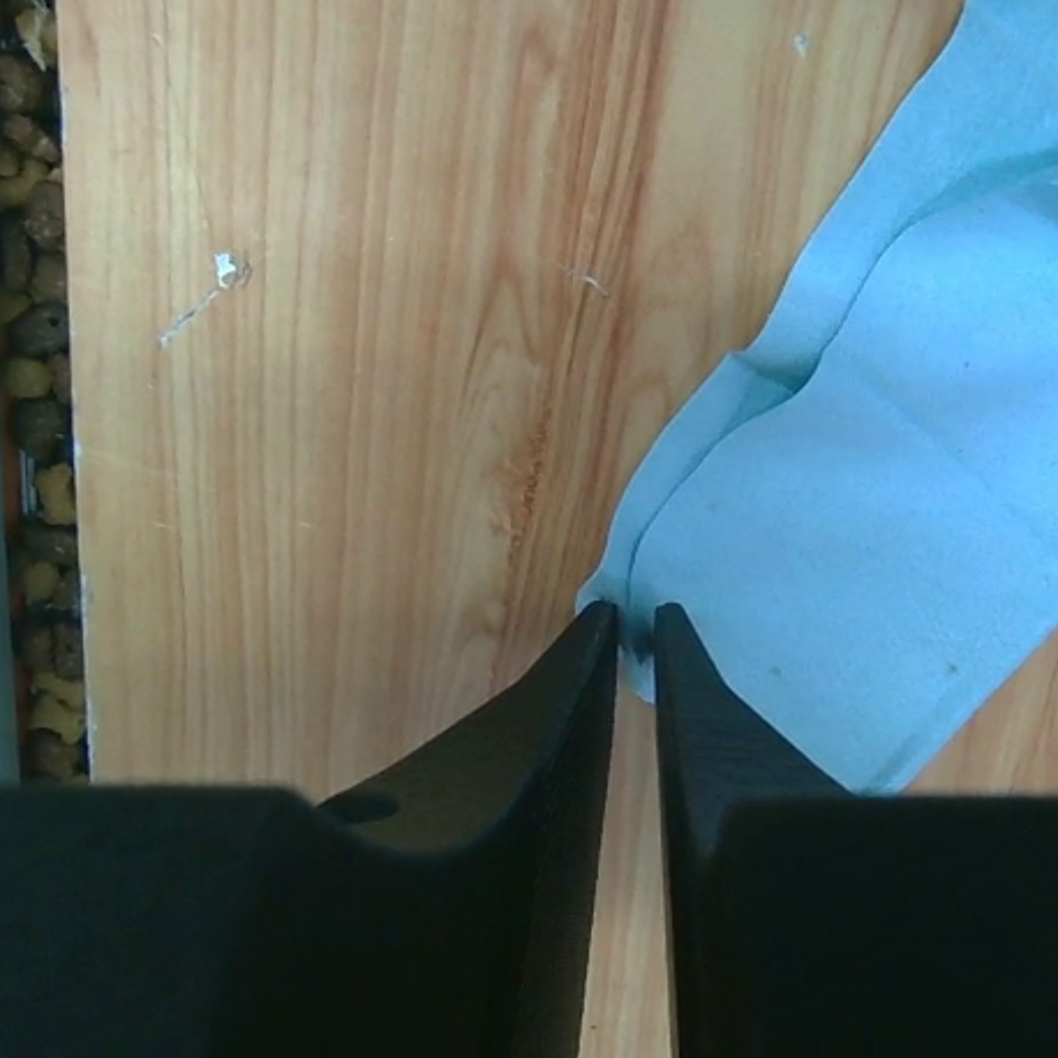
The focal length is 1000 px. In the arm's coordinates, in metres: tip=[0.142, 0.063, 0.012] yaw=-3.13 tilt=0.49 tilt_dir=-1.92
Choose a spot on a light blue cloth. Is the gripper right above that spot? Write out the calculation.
Light blue cloth: pixel (1029, 340)
Where the gripper would land: (626, 614)
Offset right in the picture ≈ 0.056 m
Offset up in the picture ≈ 0.041 m
Picture right, in the arm's axes = (cos(yaw), sin(yaw)) = (cos(-3.13), sin(-3.13)) = (-1.000, -0.012)
Picture up, in the arm's axes = (-sin(yaw), cos(yaw)) = (0.012, -1.000)
Move = offset right × picture right + offset up × picture up = 0.056 × (-1.000, -0.012) + 0.041 × (0.012, -1.000) = (-0.056, -0.042) m
Target = tip + move = (0.142, 0.063) + (-0.056, -0.042) = (0.086, 0.021) m
Distance to move = √((-0.056)² + (-0.042)²) = 0.070 m
Lined up (within 0.02 m)? 0.070 ≥ 0.02, so no
